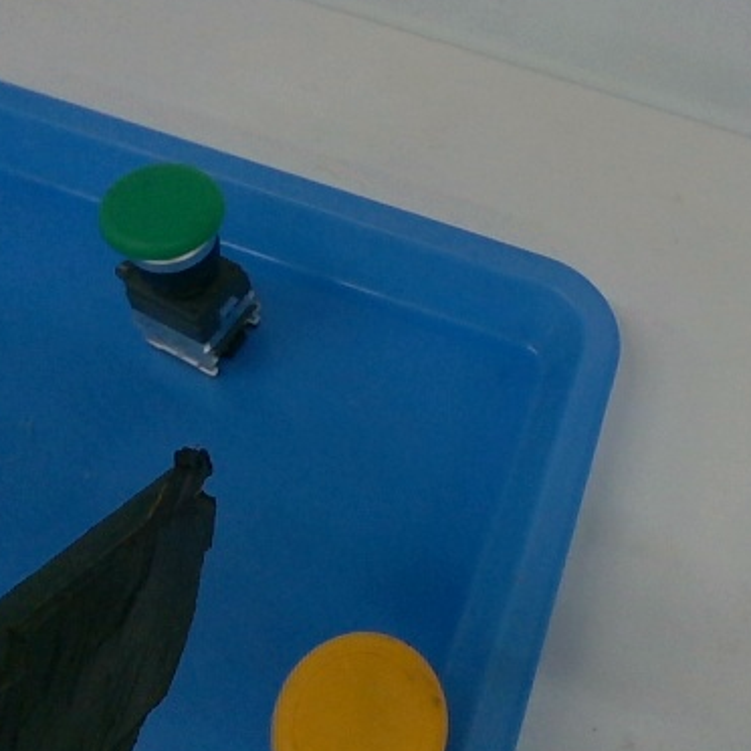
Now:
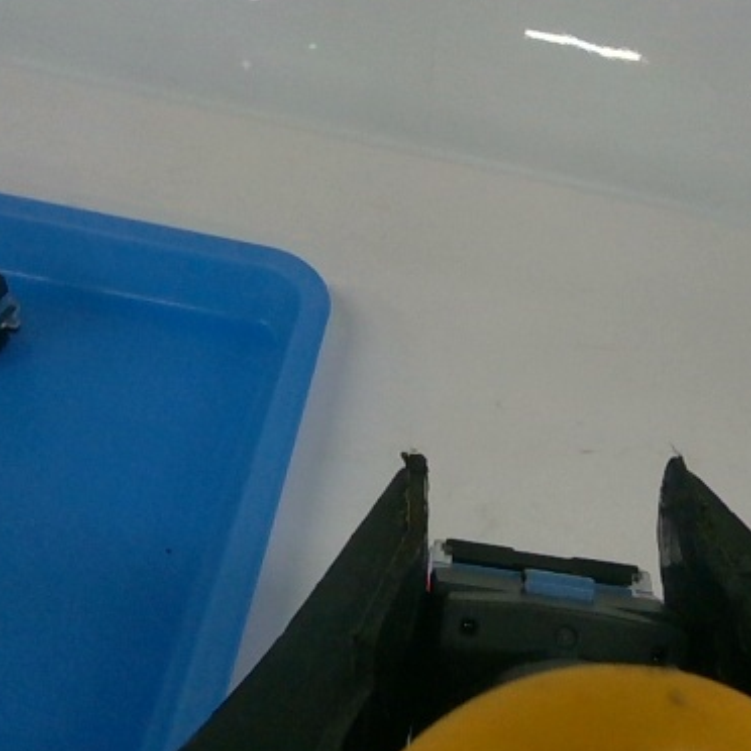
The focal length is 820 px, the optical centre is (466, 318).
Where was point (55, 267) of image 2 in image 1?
[301, 251]
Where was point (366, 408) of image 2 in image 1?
[646, 477]
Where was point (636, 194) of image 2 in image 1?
out of view
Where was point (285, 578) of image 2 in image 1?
[540, 703]
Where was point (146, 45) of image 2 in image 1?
out of view
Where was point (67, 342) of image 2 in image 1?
[308, 346]
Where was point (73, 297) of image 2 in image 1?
[317, 289]
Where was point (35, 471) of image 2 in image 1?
[266, 511]
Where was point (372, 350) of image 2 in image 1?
[657, 395]
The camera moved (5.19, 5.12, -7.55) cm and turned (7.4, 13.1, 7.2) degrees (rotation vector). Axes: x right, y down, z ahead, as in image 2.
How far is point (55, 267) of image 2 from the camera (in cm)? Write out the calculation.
In image 1: (301, 251)
Lens distortion: small
Without the rotation = (301, 251) rotated by (-7.4, -13.1, -7.2) degrees = (92, 392)
Parallax in y = 392 - 267 = 125 px
Pixels from centre = 392 - 318 = 74 px
Depth = (focal length * move down - pixels from centre * move ahead) / parallax = (820 * 5.12 - 74 * (-7.55)) / 125 = (4198.4 - (-558.7)) / 125 = 4757.1 / 125 = 38.1 cm
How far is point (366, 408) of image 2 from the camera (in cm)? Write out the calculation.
In image 1: (646, 477)
Lens distortion: small
Without the rotation = (646, 477) rotated by (-7.4, -13.1, -7.2) degrees = (484, 572)
Parallax in y = 572 - 408 = 164 px
Pixels from centre = 572 - 318 = 254 px
Depth = (focal length * move down - pixels from centre * move ahead) / parallax = (820 * 5.12 - 254 * (-7.55)) / 164 = (4198.4 - (-1917.7)) / 164 = 6116.1 / 164 = 37.3 cm
